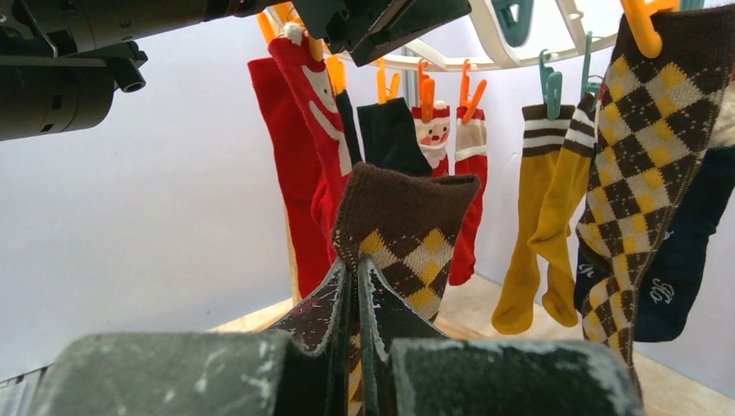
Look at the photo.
Q: Estimate the camera's range to the spot at pixel (217, 29).
A: Estimated at 611 mm.
Q: The spot at pixel (155, 43) and the spot at pixel (18, 73): which of them is farther from the lens?
A: The spot at pixel (155, 43) is the more distant one.
Q: Where along the depth axis is the spot at pixel (477, 164), counting from the camera?
A: That's 502 mm.
